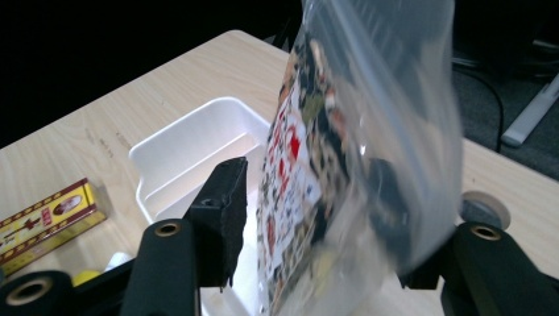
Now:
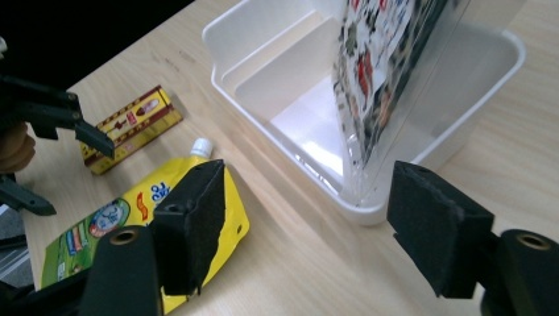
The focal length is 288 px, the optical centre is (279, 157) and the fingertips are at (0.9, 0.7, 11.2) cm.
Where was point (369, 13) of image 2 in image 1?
[274, 189]
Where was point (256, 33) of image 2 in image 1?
[188, 149]
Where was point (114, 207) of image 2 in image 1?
out of view
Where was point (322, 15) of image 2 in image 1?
[253, 138]
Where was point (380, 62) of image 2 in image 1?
[279, 243]
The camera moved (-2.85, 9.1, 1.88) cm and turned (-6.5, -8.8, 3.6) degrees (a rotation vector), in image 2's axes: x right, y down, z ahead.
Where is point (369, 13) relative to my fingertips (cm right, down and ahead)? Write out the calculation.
Same point in image 1: (274, 189)
Lens distortion: small
Corrected for the turn = (274, 189) rotated by (6.5, 8.8, -3.6) degrees = (319, 155)
Disparity in y = 155 − 13 = 142 px
Pixels from centre = 155 − 157 = -2 px
Depth = (focal length × move down − pixels from centre × move ahead) ÷ disparity = (288 × 9.1 − (-2) × 1.88) ÷ 142 = (2620.8 − (-3.76)) ÷ 142 = 2624.56 ÷ 142 = 18.5 cm
Right of the camera ≈ 5.9 cm
Down from the camera ≈ -9.4 cm
Offset = (right, down, depth) − fingertips = (5.9, -9.4, 18.5) − (0.9, 0.7, 11.2) = (5.0, -10.1, 7.3) cm
Between the fingers? no
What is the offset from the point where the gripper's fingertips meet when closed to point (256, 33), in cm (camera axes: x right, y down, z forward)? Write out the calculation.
Same point in image 1: (188, 149)
Lens distortion: small
Corrected for the turn = (188, 149) rotated by (6.5, 8.8, -3.6) degrees = (233, 121)
Disparity in y = 121 − 33 = 88 px
Pixels from centre = 121 − 157 = -36 px
Depth = (focal length × move down − pixels from centre × move ahead) ÷ disparity = (288 × 9.1 − (-36) × 1.88) ÷ 88 = (2620.8 − (-67.68)) ÷ 88 = 2688.48 ÷ 88 = 30.6 cm
Right of the camera = (x − centre x) × depth ÷ focal length = (256 − 279) × 30.6 ÷ 288 = -2.4 cm
Down from the camera = (y − centre y) × depth ÷ focal length = (33 − 157) × 30.6 ÷ 288 = -13.2 cm
Offset = (right, down, depth) − fingertips = (-2.4, -13.2, 30.6) − (0.9, 0.7, 11.2) = (-3.3, -13.9, 19.4) cm
Between the fingers? no
